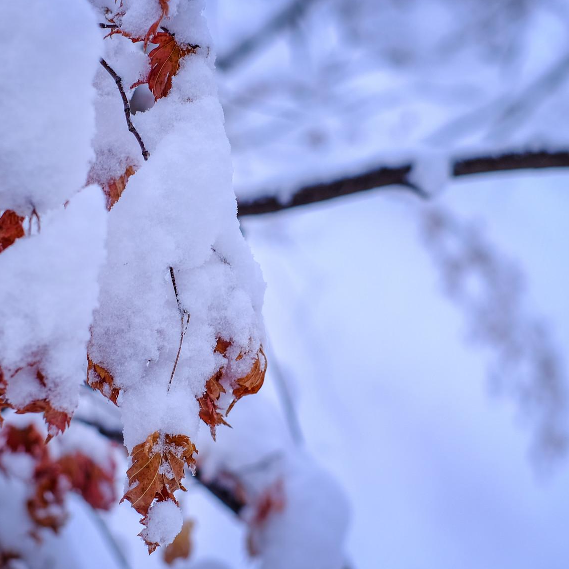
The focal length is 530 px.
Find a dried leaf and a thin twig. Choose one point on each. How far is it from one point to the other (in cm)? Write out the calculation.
Dried leaf: at (157, 470), depth ≈ 26.3 cm
Thin twig: at (181, 323), depth ≈ 27.6 cm
Gap in the image plane ≈ 7.3 cm
Depth gap = 27.6 - 26.3 = 1.3 cm
Distance = √(gap in the image plane² + depth gap²) = √(7.3² + 1.3²) = 7.4 cm
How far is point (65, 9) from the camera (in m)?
0.257
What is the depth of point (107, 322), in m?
0.276
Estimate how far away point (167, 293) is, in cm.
27.9
